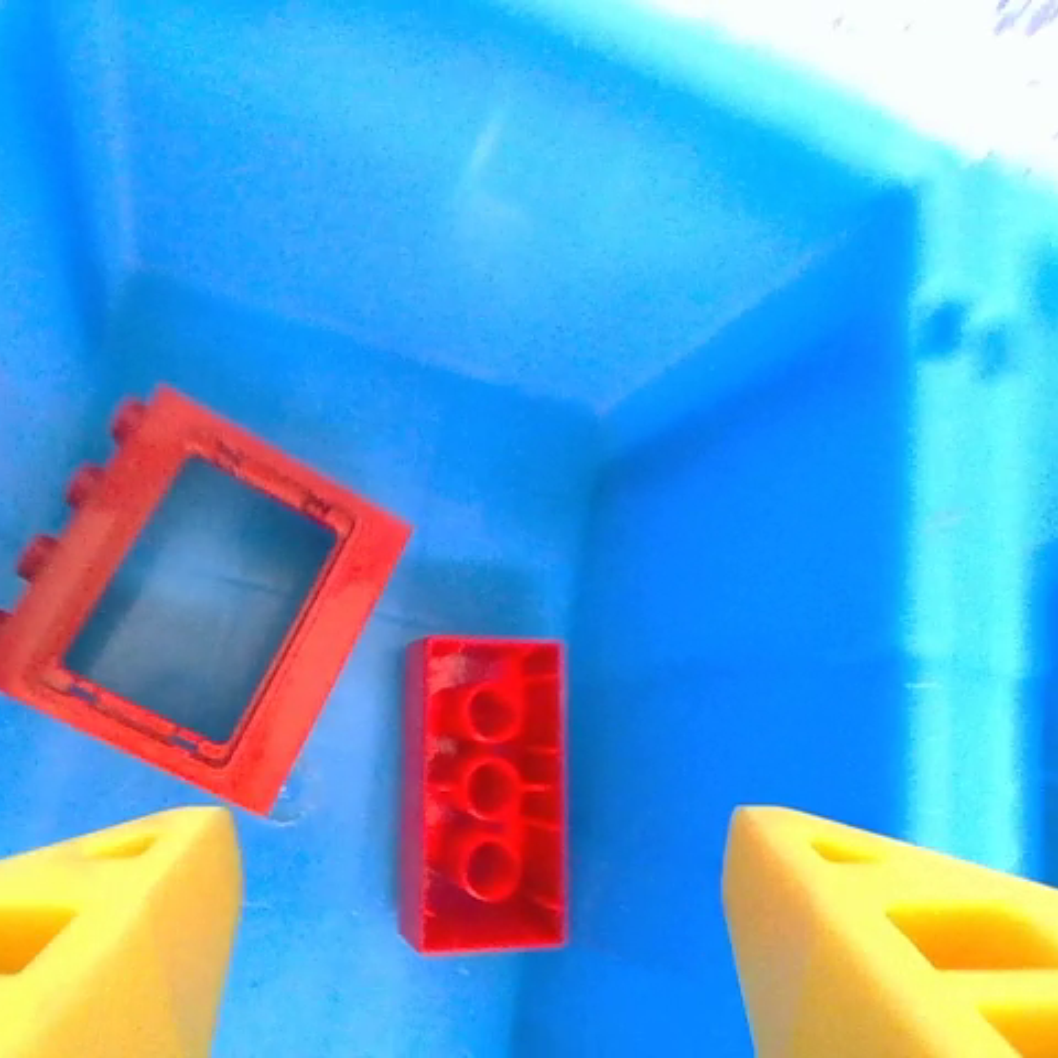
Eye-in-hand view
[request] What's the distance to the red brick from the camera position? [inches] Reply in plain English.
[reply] Its depth is about 7.4 inches.
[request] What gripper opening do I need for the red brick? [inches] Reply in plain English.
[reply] I'd say 1.4 inches.
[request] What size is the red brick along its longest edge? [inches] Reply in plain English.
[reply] It's about 2.5 inches long.
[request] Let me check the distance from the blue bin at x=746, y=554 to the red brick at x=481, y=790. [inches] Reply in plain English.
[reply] Looks like 3.0 inches.
